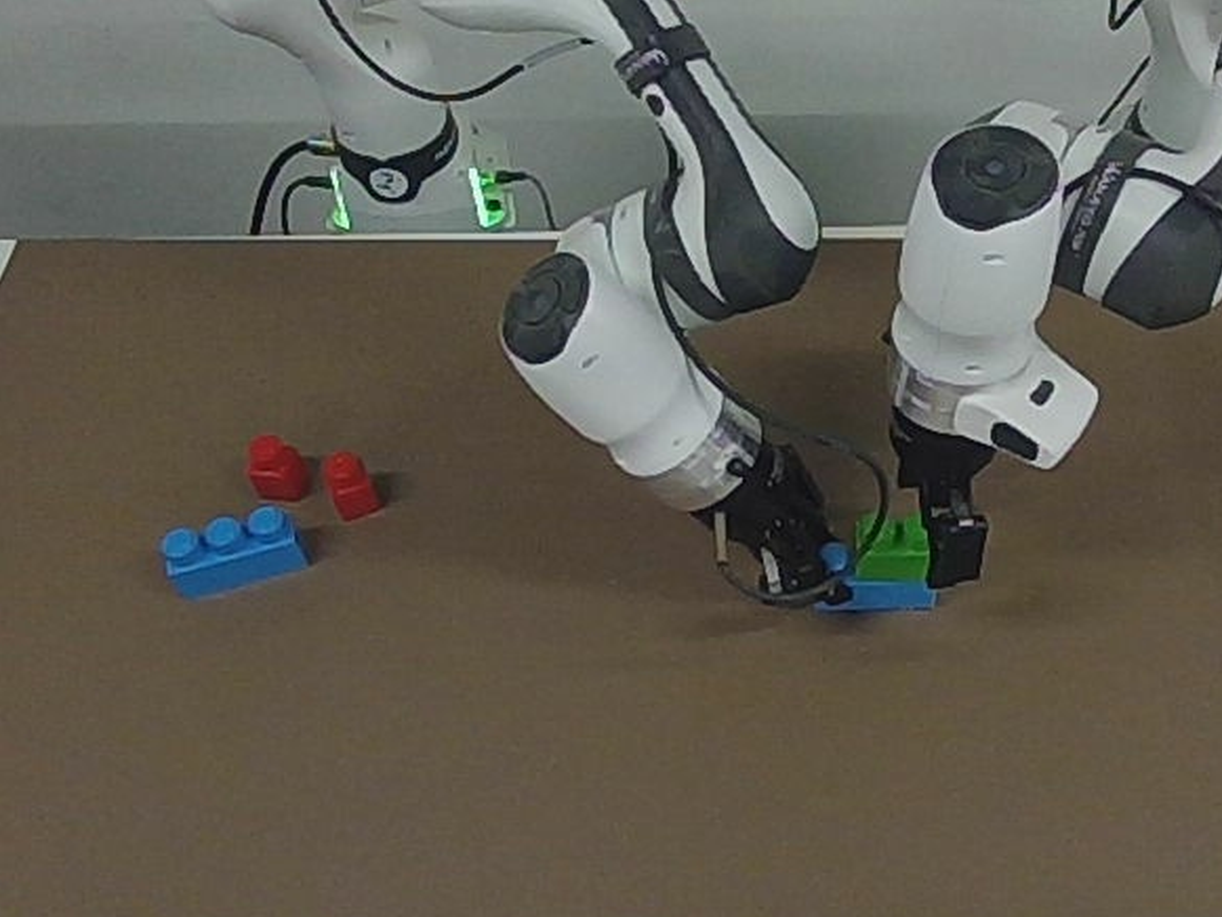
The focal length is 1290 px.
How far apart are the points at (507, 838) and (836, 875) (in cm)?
22.9
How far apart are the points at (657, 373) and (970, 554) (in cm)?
24.6
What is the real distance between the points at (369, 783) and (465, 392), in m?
0.36
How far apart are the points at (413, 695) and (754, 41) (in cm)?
117.6
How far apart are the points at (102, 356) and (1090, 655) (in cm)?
88.4
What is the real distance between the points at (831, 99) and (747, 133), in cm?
116.4
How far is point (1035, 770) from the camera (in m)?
0.93
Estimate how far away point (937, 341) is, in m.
0.75
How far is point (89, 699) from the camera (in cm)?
94.9
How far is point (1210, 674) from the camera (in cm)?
97.9
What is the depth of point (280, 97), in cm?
184.1
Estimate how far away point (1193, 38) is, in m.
1.20
